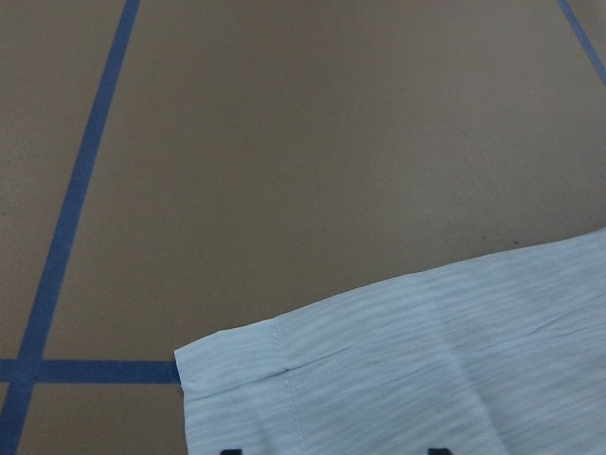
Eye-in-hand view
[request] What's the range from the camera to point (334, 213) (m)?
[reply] 0.259 m.
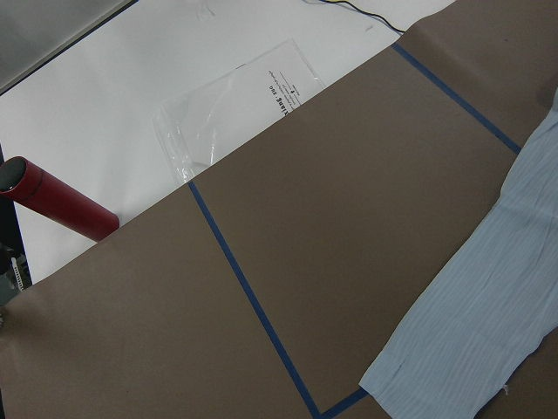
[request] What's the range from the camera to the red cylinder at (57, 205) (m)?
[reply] 0.664 m.
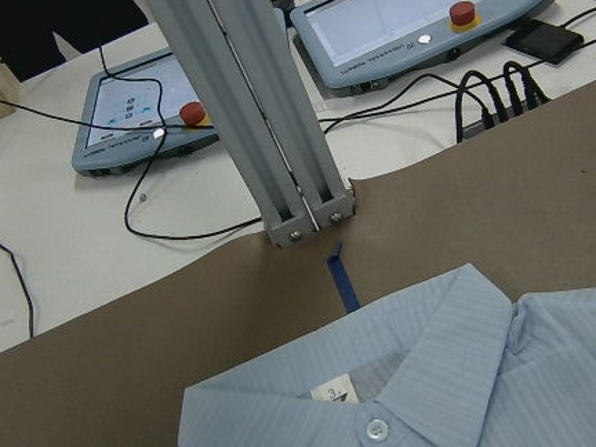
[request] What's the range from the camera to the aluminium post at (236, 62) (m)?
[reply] 0.373 m.
